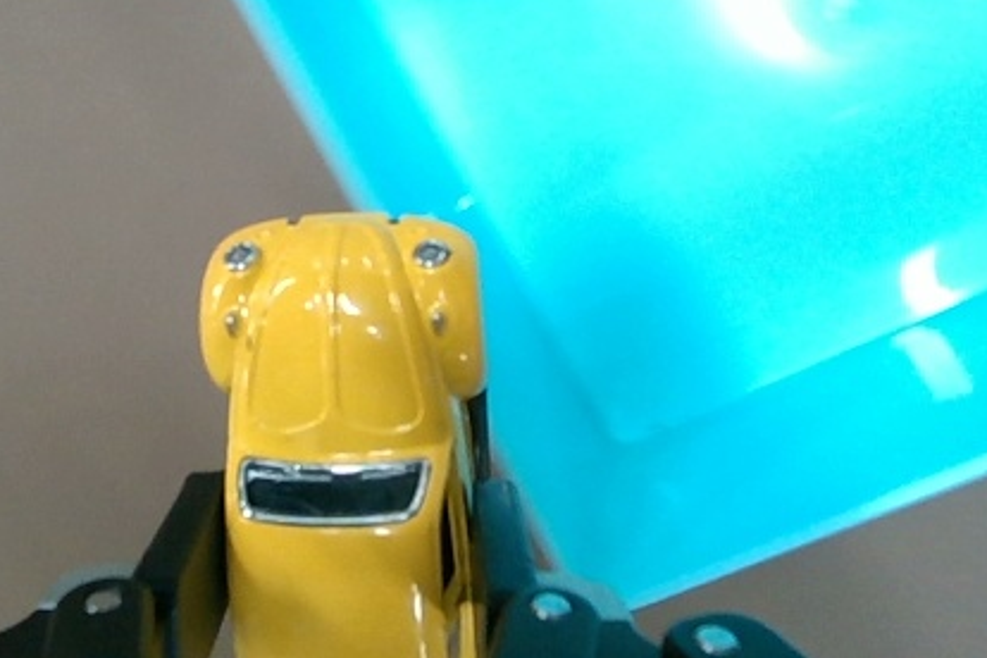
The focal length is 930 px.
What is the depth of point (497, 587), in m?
0.124
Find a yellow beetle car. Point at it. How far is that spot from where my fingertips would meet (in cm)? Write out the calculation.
Where the fingertips would meet: at (349, 562), depth ≈ 16.4 cm
Yellow beetle car: at (337, 501), depth ≈ 13.8 cm
Forward = object depth - fingertip depth = 13.8 - 16.4 = -2.6 cm
Right of the fingertips ≈ 0.0 cm
Down from the fingertips ≈ -1.9 cm
Distance = sqrt(forward^2 + right^2 + down^2) = sqrt((-2.6)^2 + 0.0^2 + (-1.9)^2) = 3.2 cm
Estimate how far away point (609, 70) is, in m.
0.348
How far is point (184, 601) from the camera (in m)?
0.129
